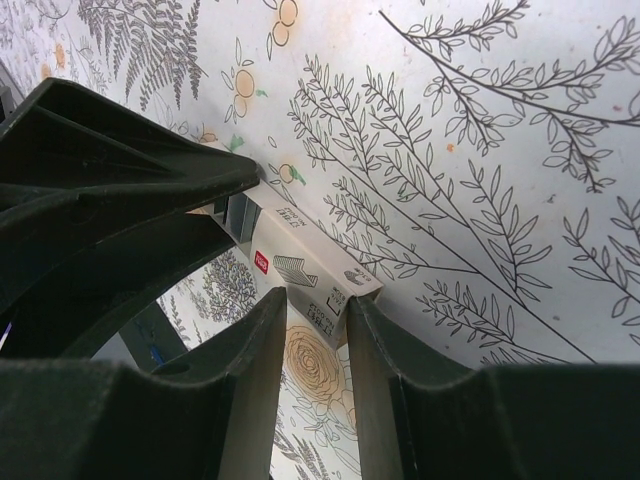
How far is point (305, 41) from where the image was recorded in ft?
0.45

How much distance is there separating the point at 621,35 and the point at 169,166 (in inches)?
5.24

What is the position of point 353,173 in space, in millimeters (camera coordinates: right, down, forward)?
(12, -25, 138)

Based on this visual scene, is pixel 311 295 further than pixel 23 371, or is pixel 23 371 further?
pixel 311 295

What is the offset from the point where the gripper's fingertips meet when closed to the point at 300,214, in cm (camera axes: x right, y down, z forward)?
(-0.7, -3.1, 1.1)

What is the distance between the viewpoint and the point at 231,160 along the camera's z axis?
163 millimetres

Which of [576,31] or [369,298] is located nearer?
[576,31]

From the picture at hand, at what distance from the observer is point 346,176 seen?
0.14m

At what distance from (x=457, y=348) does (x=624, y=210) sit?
0.06 metres

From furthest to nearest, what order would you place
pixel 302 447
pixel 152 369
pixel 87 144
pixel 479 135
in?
pixel 152 369, pixel 302 447, pixel 87 144, pixel 479 135

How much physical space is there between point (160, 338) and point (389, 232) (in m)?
0.26

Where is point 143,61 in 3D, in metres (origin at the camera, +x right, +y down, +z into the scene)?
(-0.101, -0.104, 0.222)

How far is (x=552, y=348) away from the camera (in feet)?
0.35

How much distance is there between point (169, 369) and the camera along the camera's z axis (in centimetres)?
7.2

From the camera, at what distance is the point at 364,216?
13.9 centimetres

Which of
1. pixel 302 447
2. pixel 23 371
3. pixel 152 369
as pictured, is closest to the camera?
pixel 23 371

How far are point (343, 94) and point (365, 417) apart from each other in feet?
0.33

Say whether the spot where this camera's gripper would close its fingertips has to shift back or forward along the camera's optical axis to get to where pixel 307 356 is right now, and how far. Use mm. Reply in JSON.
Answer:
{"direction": "forward", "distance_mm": 36}

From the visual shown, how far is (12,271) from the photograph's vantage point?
0.09 meters

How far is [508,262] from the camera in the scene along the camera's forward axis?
10.8 cm

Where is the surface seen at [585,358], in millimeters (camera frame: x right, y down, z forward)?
(69, 30, 101)

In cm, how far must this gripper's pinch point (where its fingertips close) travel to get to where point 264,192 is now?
4.9

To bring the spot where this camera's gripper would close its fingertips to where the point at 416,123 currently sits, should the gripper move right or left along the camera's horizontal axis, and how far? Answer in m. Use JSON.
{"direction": "right", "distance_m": 0.030}

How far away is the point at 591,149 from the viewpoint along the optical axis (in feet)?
0.29

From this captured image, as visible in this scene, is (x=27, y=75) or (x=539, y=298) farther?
(x=27, y=75)

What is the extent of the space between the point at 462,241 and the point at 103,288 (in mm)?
125

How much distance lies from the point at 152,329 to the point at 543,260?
31.0cm
